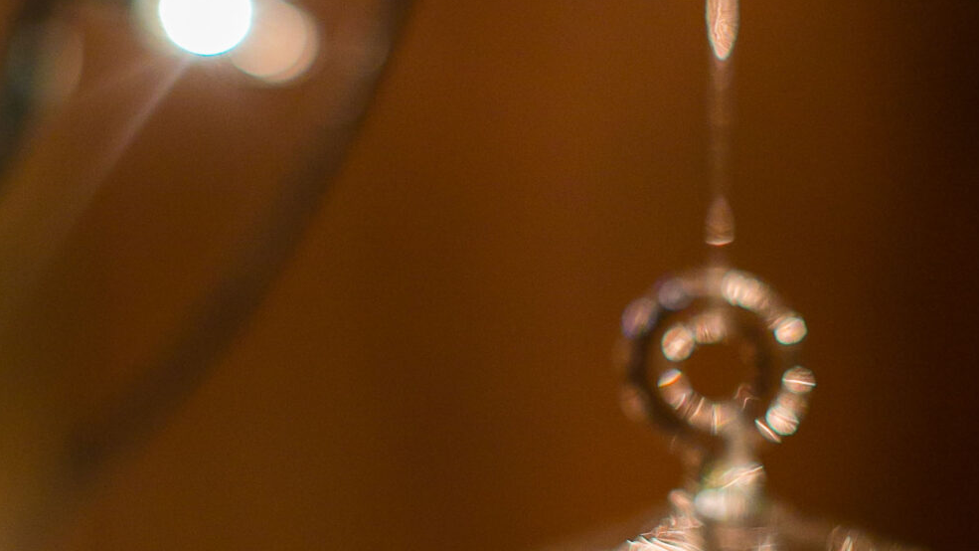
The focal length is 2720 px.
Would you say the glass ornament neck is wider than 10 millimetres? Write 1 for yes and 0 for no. 1
